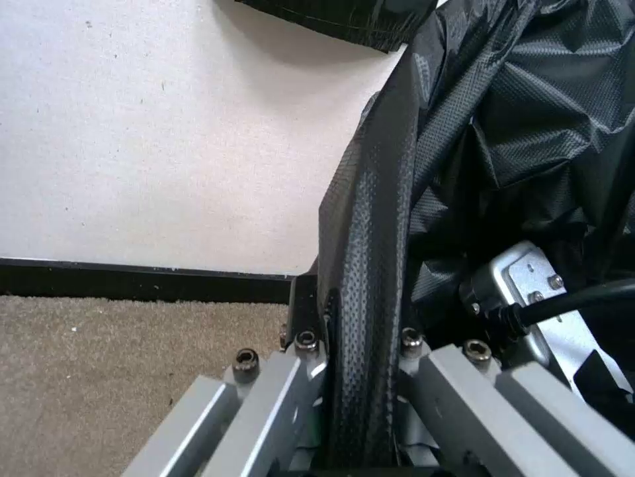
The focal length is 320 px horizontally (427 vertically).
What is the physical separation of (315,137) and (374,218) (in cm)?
39.4

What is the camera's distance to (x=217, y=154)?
466mm

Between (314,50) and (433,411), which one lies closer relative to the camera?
(433,411)

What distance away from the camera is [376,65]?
449 millimetres

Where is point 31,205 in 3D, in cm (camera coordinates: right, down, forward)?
(-38.9, -3.9, 43.7)

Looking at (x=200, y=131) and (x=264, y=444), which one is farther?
(x=200, y=131)

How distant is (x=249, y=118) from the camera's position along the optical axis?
1.473ft

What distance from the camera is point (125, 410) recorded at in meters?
0.448

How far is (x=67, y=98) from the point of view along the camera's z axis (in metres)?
0.385

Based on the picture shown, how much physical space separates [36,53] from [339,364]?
1.471 feet

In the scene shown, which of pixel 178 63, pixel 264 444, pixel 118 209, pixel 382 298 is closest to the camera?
pixel 264 444

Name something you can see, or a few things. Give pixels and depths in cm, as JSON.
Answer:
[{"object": "trash bag", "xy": [529, 112], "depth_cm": 13.9}]

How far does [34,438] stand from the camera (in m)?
0.401

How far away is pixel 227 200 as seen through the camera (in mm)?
508

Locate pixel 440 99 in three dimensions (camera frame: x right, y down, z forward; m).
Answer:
(0.050, -0.044, 0.131)

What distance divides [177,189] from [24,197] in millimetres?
193

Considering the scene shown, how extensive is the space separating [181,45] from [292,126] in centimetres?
16.1

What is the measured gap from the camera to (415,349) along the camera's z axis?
0.101m
